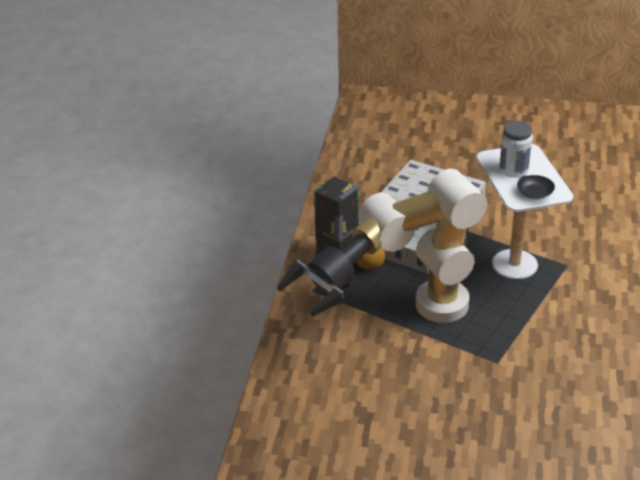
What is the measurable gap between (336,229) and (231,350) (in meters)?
0.88

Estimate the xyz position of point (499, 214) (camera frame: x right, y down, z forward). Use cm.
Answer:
(42.6, -6.1, 282.6)

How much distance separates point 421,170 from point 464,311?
0.47m

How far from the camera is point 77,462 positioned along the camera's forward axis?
3.05 metres

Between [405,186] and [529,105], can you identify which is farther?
[529,105]

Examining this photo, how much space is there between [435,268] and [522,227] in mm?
266

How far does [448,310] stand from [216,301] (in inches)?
46.19

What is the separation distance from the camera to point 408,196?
2.80 meters

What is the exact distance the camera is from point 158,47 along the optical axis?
15.583 feet

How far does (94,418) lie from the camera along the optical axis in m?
3.17

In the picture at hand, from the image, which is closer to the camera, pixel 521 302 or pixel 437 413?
pixel 437 413

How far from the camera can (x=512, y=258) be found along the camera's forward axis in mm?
2648

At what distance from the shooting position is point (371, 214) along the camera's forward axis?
2444 mm

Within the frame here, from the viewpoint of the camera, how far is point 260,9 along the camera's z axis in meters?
4.99

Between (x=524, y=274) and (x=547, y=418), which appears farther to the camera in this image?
(x=524, y=274)

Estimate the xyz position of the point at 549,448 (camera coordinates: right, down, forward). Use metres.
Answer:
(0.434, 0.394, 2.249)

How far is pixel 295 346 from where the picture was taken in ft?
8.15
